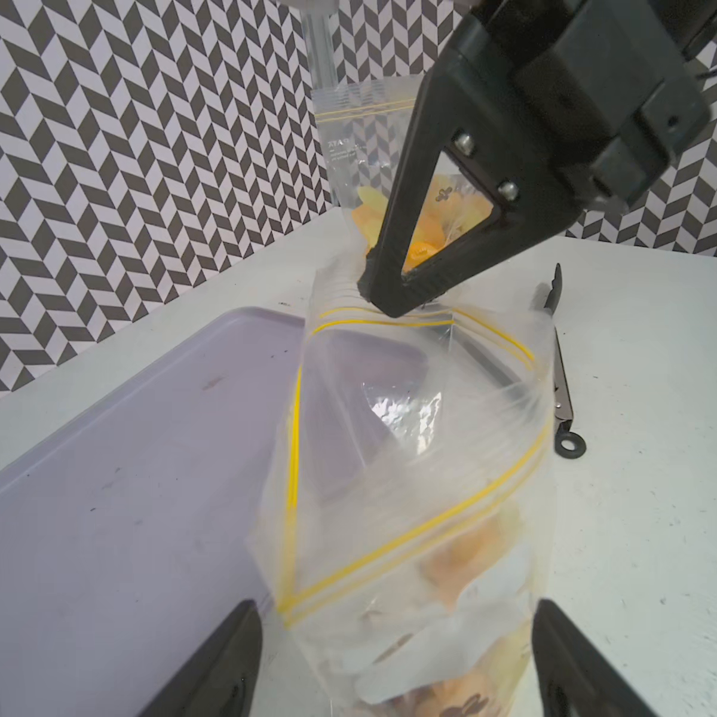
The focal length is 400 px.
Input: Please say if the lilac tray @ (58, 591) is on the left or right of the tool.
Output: Left.
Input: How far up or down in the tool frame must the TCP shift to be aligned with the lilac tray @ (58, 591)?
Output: 14.1 cm down.
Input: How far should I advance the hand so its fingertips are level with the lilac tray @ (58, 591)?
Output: Approx. 10.9 cm.
